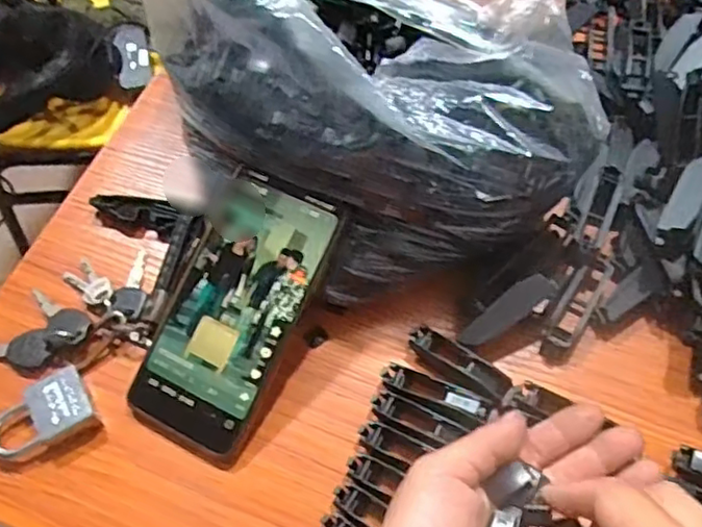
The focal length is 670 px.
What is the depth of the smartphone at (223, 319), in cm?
40.1
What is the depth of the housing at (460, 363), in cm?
40.8
